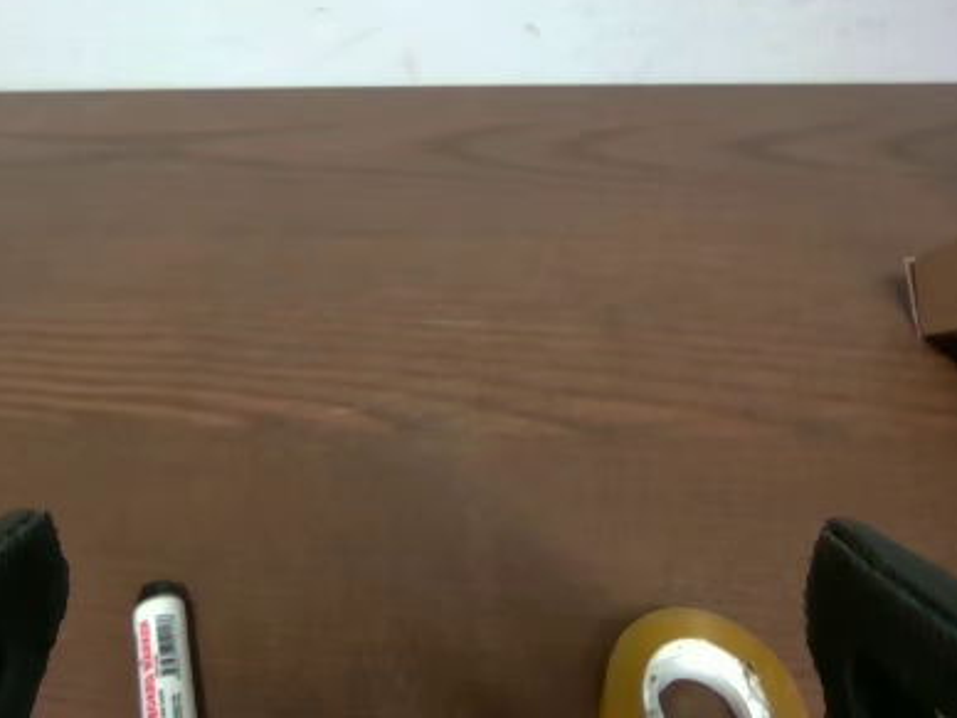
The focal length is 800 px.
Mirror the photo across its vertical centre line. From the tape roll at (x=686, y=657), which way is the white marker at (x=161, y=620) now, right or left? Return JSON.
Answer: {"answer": "right"}
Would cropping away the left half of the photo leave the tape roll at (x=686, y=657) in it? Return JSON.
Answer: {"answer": "yes"}
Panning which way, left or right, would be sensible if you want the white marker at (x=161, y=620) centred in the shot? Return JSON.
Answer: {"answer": "left"}
